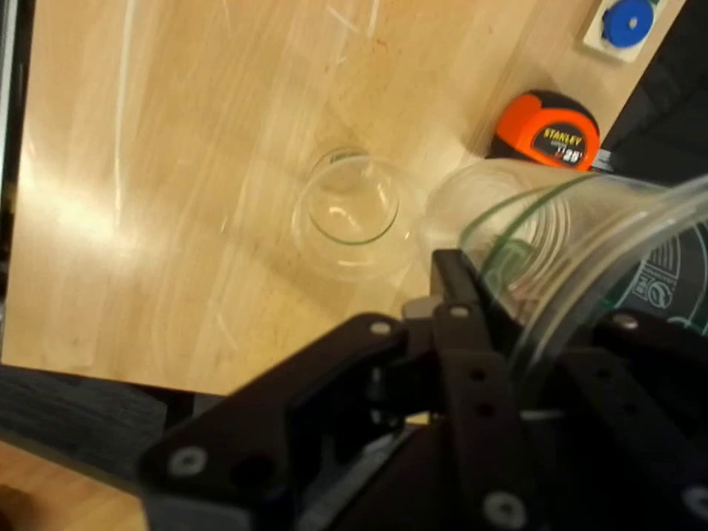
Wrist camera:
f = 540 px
closest to cam between the point at [340, 105] and the point at [121, 411]?
the point at [340, 105]
closest to cam between the point at [242, 166] and the point at [697, 100]?
the point at [242, 166]
closest to cam between the point at [139, 73] and the point at [133, 317]?
the point at [139, 73]
